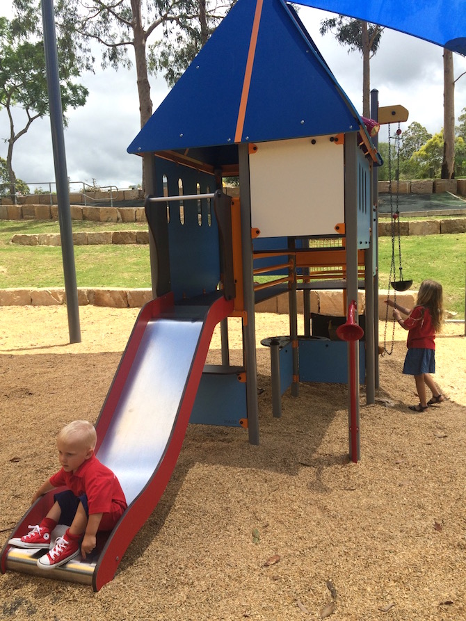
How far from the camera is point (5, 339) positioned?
782 cm

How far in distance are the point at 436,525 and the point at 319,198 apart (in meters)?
2.16

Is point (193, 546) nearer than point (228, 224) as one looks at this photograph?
Yes

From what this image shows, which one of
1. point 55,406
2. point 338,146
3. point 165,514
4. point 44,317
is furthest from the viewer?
point 44,317

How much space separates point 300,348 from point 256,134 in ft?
7.43

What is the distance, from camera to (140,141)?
12.7 ft

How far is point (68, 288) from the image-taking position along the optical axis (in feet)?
25.1

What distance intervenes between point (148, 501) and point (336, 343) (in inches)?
112

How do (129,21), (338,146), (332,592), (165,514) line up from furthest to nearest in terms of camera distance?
(129,21), (338,146), (165,514), (332,592)

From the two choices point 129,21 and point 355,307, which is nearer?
point 355,307

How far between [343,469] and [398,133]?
282 centimetres

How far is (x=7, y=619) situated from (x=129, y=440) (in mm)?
1070

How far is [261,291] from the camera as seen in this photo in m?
5.18

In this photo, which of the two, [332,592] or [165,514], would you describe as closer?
[332,592]

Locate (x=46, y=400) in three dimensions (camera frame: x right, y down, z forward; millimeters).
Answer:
(-1827, 881, 5152)

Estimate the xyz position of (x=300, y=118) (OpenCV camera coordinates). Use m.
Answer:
(0.45, -1.30, 3.55)

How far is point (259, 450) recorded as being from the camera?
379cm

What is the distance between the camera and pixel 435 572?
7.80 ft

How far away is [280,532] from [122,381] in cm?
130

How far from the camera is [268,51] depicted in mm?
3842

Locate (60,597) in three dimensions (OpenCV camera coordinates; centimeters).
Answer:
(-75, 125, 229)

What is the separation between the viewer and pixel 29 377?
19.5 ft

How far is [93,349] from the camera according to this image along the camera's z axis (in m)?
7.22
